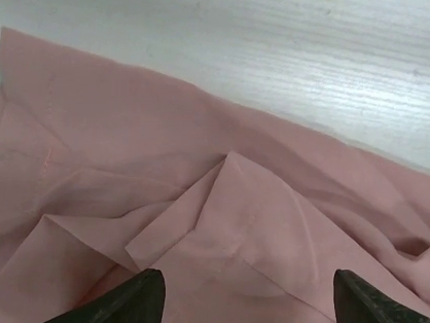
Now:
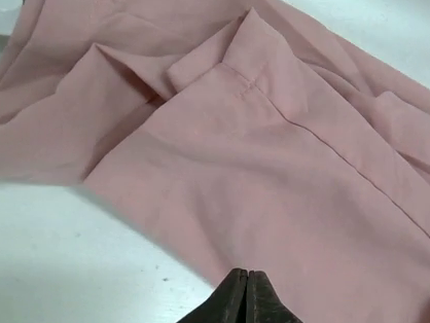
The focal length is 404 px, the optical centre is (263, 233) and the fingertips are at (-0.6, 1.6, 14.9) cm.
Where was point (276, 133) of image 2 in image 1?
[270, 317]
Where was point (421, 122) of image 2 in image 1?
out of view
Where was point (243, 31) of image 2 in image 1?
[221, 184]
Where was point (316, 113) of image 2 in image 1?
[328, 283]
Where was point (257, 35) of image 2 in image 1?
[243, 186]
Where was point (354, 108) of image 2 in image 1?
[386, 270]
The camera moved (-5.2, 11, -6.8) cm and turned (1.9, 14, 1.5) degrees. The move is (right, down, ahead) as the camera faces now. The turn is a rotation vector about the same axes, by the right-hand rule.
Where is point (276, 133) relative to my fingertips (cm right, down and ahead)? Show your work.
Same point in image 1: (270, 317)
Lens distortion: small
Without the rotation = (270, 317) rotated by (-1.9, -14, -1.5) degrees = (172, 335)
Shift in y = 335 - 133 = 202 px
Pixels from centre = 335 - 233 = 102 px
Depth = (focal length * move down - pixels from centre * move ahead) / shift = (404 * 11 - 102 * (-6.8)) / 202 = (4444 - (-693.6)) / 202 = 5137.6 / 202 = 25.4 cm
Right of the camera = (x - centre x) * depth / focal length = (276 - 263) * 25.4 / 404 = 0.8 cm
Down from the camera = (y - centre y) * depth / focal length = (133 - 233) * 25.4 / 404 = -6.3 cm
From the fingertips = (right, down, depth) - fingertips = (0.8, -6.3, 25.4) - (-0.6, 1.6, 14.9) = (1.4, -7.9, 10.5) cm
Would closing now pinch that exact spot? no
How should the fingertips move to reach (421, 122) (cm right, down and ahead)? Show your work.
Same point in image 1: out of view, so can't triangulate
Depth ~ 29.3 cm
Right of the camera = (x - centre x) * depth / focal length = (421 - 263) * 29.3 / 404 = 11.5 cm
Down from the camera = (y - centre y) * depth / focal length = (122 - 233) * 29.3 / 404 = -8.1 cm
From the fingertips = (right, down, depth) - fingertips = (11.5, -8.1, 29.3) - (-0.6, 1.6, 14.9) = (12.1, -9.7, 14.4) cm
Would closing now pinch that exact spot? no
